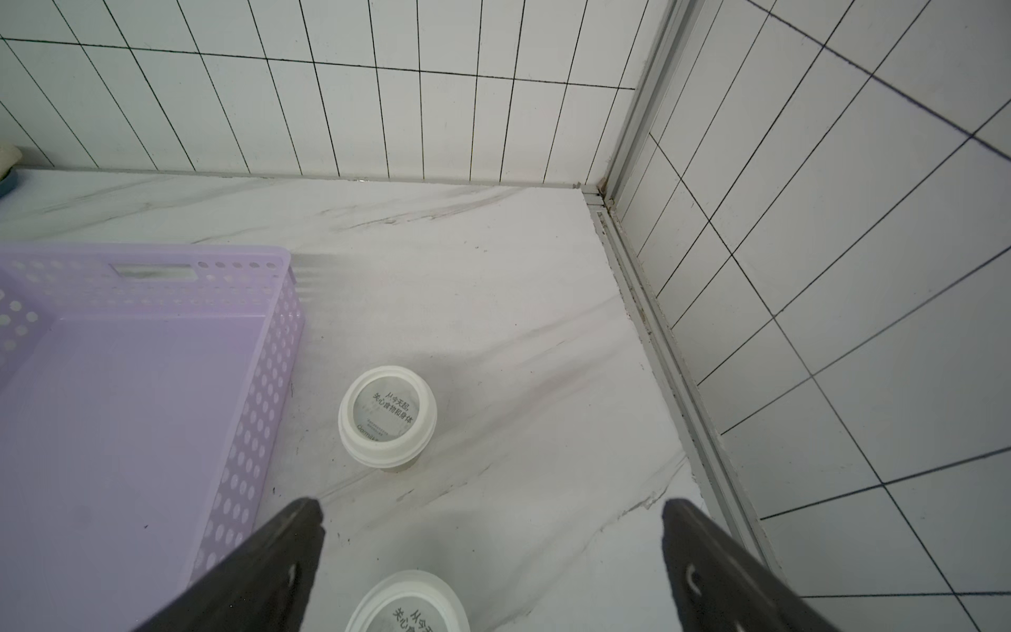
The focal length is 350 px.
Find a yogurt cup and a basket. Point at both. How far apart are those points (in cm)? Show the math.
Yogurt cup: pixel (387, 413), depth ≈ 27.0 cm
Basket: pixel (149, 338), depth ≈ 34.9 cm
Gap in the image plane ≈ 26.4 cm
Depth gap = 34.9 - 27.0 = 7.9 cm
Straight-line distance = √(gap in the image plane² + depth gap²) = √(26.4² + 7.9²) = 27.6 cm
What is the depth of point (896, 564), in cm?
25.2
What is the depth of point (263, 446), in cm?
29.0
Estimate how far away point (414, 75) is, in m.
0.48
